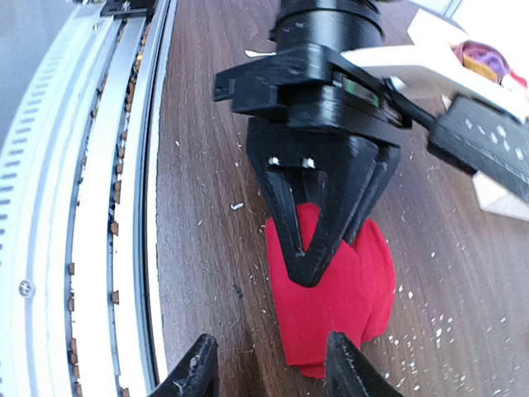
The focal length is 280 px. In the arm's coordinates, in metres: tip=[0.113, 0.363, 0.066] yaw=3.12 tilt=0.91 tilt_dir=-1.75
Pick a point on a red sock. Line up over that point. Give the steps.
Red sock: at (351, 299)
Going straight down, the gripper lands at: (251, 343)
Error right in the picture ~ 0.046 m
Error up in the picture ~ 0.020 m
Picture right, in the arm's axes = (cos(yaw), sin(yaw)) = (cos(3.12), sin(3.12)) = (-1.000, 0.022)
Picture up, in the arm's axes = (-sin(yaw), cos(yaw)) = (-0.022, -1.000)
Move = error right * picture right + error up * picture up = 0.046 * (-1.000, 0.022) + 0.020 * (-0.022, -1.000) = (-0.046, -0.019) m
Goal = tip + move = (0.113, 0.363) + (-0.046, -0.019) = (0.067, 0.344) m
Distance to move = sqrt((-0.046)**2 + (-0.019)**2) = 0.050 m
Lined up to begin with (within 0.02 m)? 0.050 >= 0.02, so no
